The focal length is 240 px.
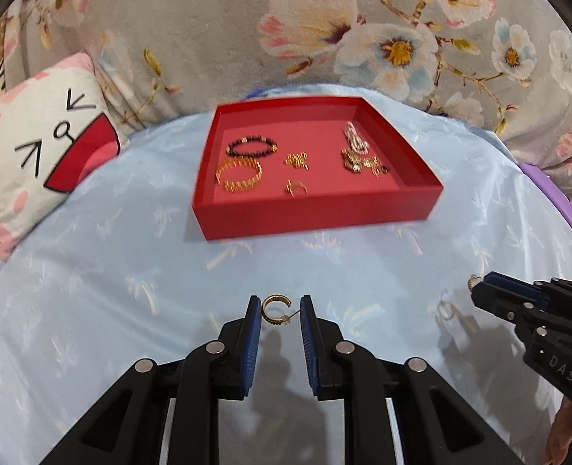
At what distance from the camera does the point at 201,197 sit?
0.21m

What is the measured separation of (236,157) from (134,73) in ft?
1.13

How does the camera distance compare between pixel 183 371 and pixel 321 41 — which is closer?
pixel 183 371

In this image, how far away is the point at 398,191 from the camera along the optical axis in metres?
0.20

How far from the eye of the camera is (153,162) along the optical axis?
1.055 feet

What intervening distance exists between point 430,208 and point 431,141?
0.20 metres

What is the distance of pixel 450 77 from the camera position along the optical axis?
33.7cm

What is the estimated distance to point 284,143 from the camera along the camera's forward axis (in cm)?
33.2

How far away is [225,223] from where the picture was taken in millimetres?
204

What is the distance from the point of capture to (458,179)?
289 mm

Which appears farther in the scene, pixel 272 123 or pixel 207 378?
pixel 272 123

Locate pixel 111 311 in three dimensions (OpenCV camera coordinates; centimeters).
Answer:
(-15.3, 6.8, 15.9)

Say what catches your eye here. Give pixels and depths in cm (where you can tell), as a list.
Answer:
- gold hoop earring (274, 309)
- ring (296, 187)
- palm-print bed sheet (85, 298): 16.5 cm
- red tray (311, 215): 20.9 cm

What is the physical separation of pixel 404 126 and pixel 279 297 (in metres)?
0.39

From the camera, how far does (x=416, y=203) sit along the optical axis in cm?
21.4

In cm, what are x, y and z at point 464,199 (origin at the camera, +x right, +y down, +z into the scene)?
(24.7, -4.7, 26.0)

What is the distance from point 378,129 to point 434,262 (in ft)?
0.72

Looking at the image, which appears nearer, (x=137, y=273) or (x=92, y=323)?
(x=92, y=323)
